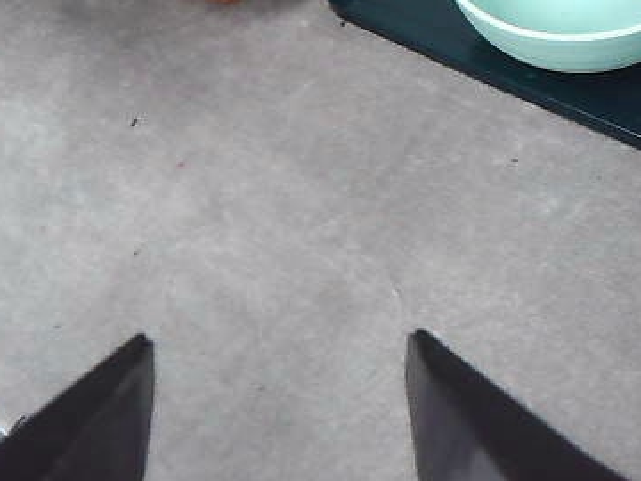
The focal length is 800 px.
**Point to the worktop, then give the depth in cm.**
column 280, row 205, 37.2 centimeters

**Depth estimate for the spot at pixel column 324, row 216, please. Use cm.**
36.3 centimeters

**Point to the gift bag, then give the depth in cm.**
Not in frame

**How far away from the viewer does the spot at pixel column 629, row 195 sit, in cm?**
32.8 centimeters

